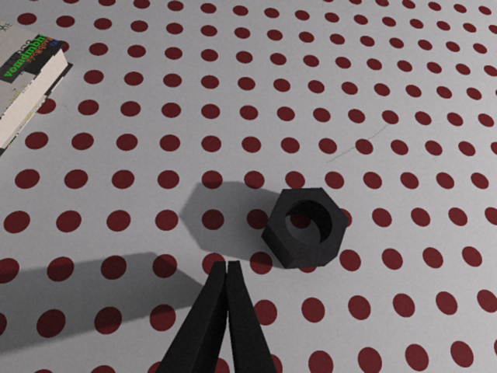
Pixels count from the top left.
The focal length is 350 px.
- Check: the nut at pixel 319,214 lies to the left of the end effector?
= No.
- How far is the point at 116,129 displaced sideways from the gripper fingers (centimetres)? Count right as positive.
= -5.9
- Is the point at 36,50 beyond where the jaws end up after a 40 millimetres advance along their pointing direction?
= Yes.
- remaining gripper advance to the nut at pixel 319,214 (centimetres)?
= 2.5
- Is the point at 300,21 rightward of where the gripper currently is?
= Yes.
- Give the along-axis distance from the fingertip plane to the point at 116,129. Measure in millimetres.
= 54
